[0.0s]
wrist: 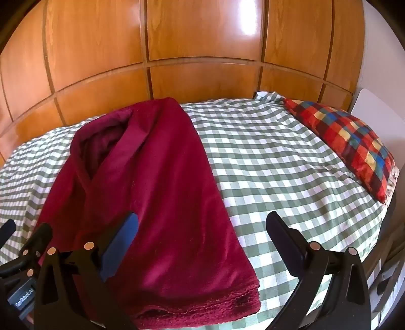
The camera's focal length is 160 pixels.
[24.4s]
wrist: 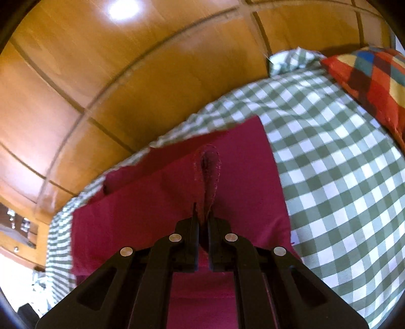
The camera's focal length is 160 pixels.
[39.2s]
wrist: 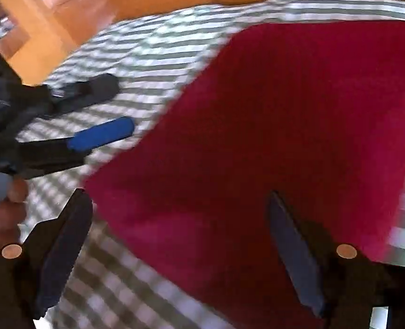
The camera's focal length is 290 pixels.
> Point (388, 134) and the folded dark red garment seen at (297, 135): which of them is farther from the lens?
The folded dark red garment seen at (297, 135).
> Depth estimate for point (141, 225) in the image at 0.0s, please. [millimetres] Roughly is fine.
About 165 millimetres.
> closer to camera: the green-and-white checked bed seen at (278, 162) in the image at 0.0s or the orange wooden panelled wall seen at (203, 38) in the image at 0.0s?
The green-and-white checked bed.
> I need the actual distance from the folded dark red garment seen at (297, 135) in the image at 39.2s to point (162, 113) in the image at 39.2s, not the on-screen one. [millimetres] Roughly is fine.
About 182 millimetres.
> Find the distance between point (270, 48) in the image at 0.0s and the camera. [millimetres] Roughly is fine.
About 391 millimetres.
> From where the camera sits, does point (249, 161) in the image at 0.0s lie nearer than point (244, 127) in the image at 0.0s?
Yes.
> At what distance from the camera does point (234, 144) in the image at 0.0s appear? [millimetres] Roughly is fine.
About 310 millimetres.
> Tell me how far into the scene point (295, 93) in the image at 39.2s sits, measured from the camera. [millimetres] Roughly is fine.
About 278 millimetres.
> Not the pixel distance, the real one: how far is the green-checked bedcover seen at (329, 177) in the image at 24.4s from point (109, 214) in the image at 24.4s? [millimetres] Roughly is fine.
About 301 millimetres.
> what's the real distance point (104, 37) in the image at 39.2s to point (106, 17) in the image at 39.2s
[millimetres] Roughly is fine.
About 174 millimetres.
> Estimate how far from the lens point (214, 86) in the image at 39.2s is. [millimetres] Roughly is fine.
About 345 millimetres.
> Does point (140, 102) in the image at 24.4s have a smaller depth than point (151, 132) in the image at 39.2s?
Yes.
